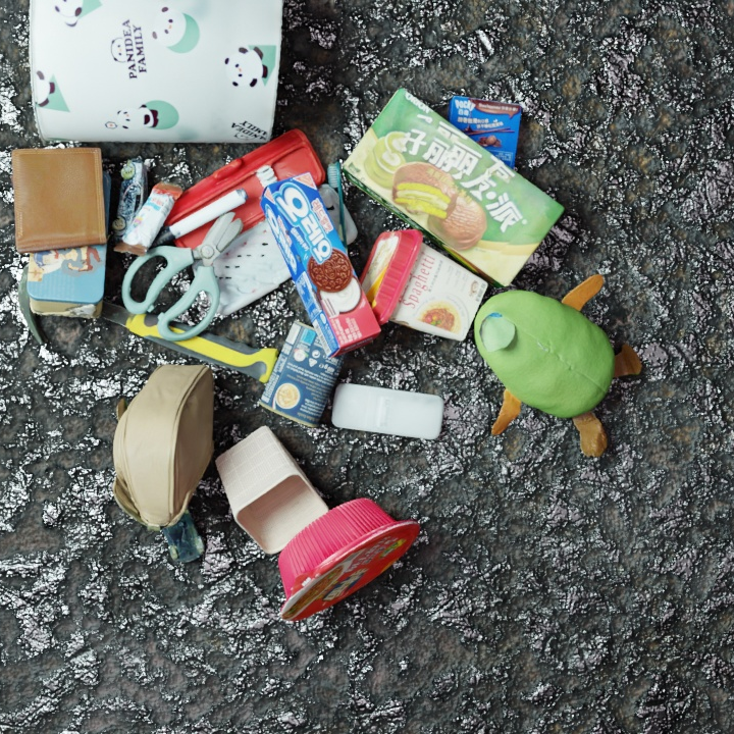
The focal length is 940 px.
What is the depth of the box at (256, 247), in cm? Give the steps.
Opposite edges: (175, 245), (317, 156)
True size across the line of sight ≈ 20.3 cm
Size in the image = √((317 − 175)² + (245 − 156)²) = 168 px
Distance from the camera = focal length × true size / size in the image = 940 × 20.3 / 168 = 113.6 cm
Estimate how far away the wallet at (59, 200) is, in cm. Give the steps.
Opposite edges: (59, 148), (59, 249)
True size across the line of sight ≈ 11.3 cm
Size in the image = 249 − 148 = 101 px
Distance from the camera = focal length × true size / size in the image = 940 × 11.3 / 101 = 105.2 cm
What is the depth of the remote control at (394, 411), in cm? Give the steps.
Opposite edges: (332, 404), (442, 418)
True size across the line of sight ≈ 13.7 cm
Size in the image = √((442 − 332)² + (418 − 404)²) = 111 px
Distance from the camera = focal length × true size / size in the image = 940 × 13.7 / 111 = 116.0 cm
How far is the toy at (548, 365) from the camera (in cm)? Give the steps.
Opposite edges: (593, 275), (593, 457)
True size across the line of sight ≈ 21.6 cm
Size in the image = 457 − 275 = 182 px
Distance from the camera = focal length × true size / size in the image = 940 × 21.6 / 182 = 111.6 cm
